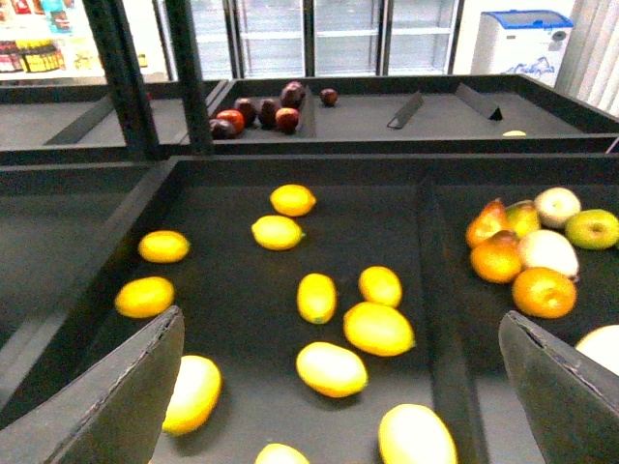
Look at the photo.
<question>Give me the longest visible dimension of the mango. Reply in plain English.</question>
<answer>Best guess, 9.1 centimeters.</answer>
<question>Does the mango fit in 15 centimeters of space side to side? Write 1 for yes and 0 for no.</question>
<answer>1</answer>
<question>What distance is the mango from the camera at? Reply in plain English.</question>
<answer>Looks like 46.2 centimeters.</answer>
